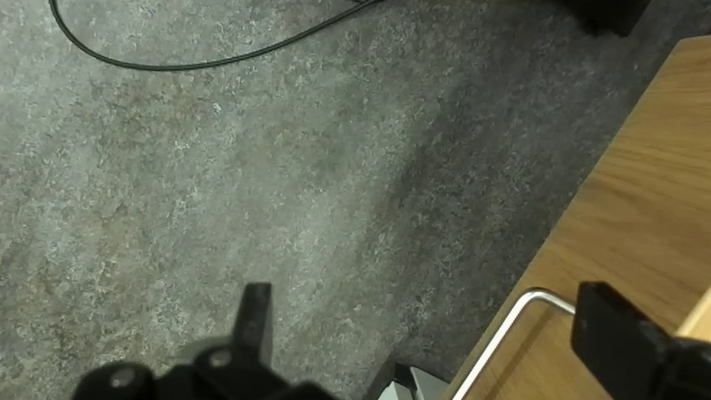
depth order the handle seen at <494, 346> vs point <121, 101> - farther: Point <121, 101>
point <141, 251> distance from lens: 114.0 centimetres
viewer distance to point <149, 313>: 116.5 centimetres
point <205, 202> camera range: 112.4 centimetres
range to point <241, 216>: 113.1 centimetres
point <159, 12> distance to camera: 105.2 centimetres
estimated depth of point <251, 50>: 107.0 centimetres
